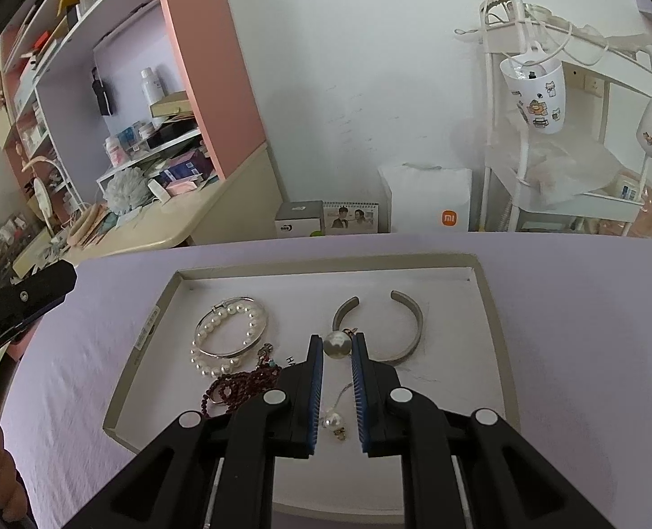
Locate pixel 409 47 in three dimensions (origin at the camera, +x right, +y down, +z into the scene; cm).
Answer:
(18.4, -50.0, 47.0)

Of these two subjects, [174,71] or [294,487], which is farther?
[174,71]

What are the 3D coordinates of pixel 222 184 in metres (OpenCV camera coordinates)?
(-0.210, -0.163, 0.519)

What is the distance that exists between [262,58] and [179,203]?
41.3 centimetres

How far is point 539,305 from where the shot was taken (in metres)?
0.178

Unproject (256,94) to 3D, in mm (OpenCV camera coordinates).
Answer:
(-185, -445, 610)

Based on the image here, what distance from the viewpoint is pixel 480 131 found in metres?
0.570

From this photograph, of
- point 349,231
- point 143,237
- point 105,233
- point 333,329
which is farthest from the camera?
point 349,231

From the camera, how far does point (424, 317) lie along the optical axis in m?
0.195

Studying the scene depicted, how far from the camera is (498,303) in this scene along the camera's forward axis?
19.1 cm

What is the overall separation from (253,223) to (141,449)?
1.815ft

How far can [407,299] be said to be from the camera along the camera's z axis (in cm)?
20.3

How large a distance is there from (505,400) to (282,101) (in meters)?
0.739

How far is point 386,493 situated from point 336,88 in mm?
728

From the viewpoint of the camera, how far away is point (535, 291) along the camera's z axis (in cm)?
18.8

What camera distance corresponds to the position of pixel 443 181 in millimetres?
631

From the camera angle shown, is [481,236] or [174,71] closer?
[481,236]

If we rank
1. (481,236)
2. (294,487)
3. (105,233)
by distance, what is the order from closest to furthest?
(294,487)
(481,236)
(105,233)

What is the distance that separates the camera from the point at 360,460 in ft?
0.438

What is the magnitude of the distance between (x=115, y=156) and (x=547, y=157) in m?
0.998

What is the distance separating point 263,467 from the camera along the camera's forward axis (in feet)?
0.166

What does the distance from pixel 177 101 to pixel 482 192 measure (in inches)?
32.23

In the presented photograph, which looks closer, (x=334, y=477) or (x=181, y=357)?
(x=334, y=477)
